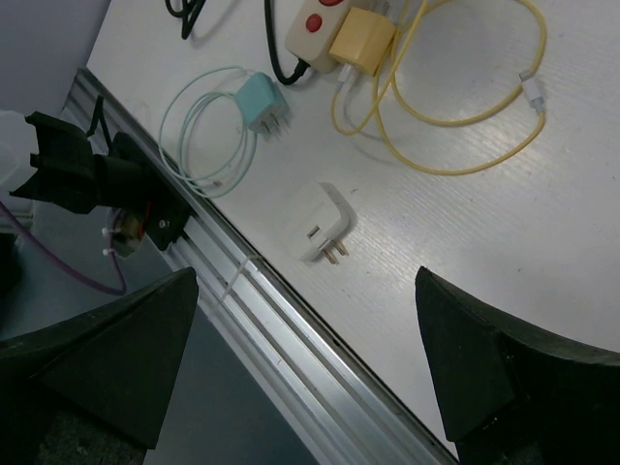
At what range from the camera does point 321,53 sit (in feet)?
1.10

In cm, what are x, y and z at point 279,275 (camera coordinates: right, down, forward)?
(-3.8, 4.5, 38.5)

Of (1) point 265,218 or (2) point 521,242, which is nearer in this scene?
(2) point 521,242

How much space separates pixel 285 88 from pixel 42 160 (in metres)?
0.24

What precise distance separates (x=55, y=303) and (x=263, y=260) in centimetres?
45.4

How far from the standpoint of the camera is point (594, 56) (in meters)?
0.25

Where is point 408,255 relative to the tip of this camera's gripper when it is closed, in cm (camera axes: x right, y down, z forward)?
(7.9, 0.1, 15.9)

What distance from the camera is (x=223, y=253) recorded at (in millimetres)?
423

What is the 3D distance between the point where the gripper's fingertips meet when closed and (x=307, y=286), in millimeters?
213

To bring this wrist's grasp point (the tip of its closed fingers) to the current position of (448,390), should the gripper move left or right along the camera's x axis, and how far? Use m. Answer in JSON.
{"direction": "right", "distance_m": 0.043}

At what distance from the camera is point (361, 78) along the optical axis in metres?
0.34

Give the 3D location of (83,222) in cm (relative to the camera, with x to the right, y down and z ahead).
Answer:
(-36.9, -1.3, 59.6)

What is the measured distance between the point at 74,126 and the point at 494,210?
1.395ft

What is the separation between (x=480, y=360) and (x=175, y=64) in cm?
52.9

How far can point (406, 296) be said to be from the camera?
12.07 inches

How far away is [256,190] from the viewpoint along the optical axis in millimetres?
404

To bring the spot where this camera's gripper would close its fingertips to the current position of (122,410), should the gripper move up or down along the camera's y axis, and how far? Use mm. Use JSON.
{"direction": "down", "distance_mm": 26}

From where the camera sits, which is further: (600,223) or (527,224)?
(527,224)

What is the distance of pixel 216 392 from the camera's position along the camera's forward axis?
412 mm

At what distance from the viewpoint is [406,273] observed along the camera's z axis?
0.31 m

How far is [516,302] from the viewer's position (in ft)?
0.86

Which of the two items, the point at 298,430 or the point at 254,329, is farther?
the point at 254,329

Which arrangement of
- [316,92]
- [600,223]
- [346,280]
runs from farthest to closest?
[316,92], [346,280], [600,223]

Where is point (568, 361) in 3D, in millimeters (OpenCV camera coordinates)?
(41, 21, 61)

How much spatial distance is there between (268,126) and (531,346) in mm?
359

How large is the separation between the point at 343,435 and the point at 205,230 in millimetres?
260

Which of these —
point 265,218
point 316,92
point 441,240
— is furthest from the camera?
point 265,218
